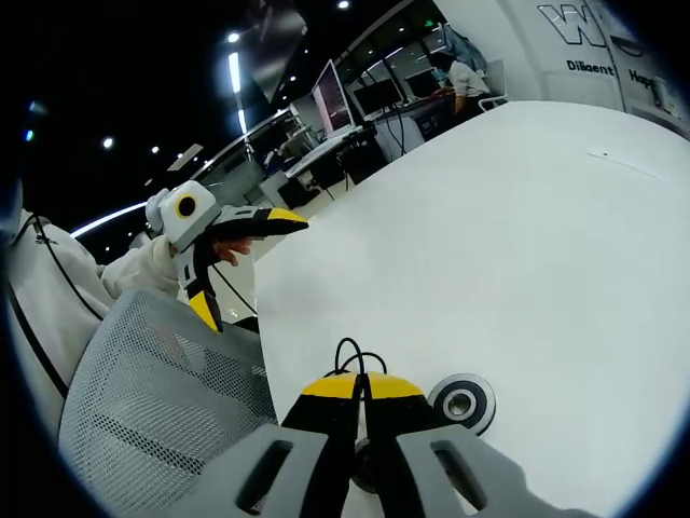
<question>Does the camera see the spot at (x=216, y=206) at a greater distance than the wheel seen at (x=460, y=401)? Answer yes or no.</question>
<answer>Yes</answer>
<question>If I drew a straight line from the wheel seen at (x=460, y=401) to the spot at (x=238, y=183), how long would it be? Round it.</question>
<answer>536 centimetres</answer>
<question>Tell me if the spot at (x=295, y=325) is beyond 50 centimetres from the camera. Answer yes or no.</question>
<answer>No</answer>
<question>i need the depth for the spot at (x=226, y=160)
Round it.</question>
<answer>416 centimetres</answer>
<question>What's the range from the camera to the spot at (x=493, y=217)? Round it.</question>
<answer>22 centimetres</answer>
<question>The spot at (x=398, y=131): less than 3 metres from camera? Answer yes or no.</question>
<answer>Yes</answer>
